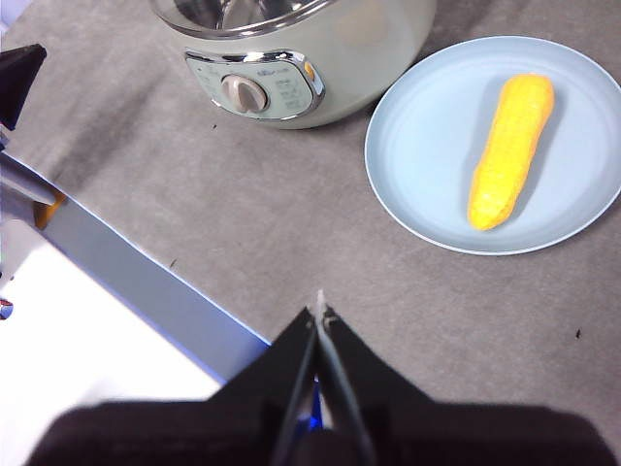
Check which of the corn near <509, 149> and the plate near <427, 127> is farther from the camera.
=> the plate
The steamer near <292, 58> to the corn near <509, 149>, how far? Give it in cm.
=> 17.6 centimeters
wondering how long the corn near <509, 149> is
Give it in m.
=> 0.128 meters
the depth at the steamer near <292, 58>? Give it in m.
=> 0.331 meters
